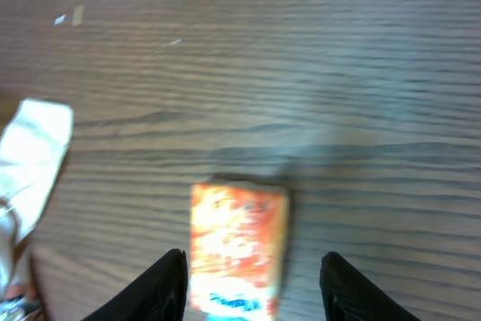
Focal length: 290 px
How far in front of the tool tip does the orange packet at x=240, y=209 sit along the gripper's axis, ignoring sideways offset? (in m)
0.056 metres

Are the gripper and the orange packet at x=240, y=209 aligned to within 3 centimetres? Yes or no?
yes

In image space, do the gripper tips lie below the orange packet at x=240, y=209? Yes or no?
yes

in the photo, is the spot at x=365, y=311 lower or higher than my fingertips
lower

